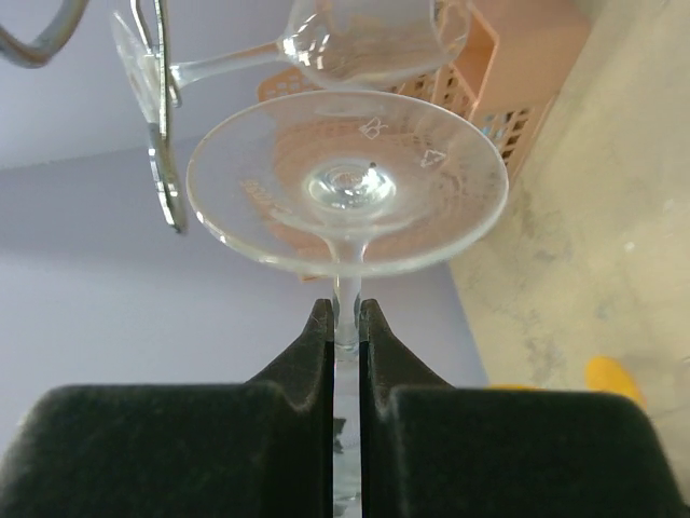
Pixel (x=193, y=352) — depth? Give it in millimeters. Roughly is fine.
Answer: 738
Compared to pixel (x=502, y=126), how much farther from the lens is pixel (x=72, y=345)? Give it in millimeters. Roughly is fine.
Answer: 292
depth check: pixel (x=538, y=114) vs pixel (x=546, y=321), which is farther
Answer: pixel (x=546, y=321)
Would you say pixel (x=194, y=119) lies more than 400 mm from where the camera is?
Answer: yes
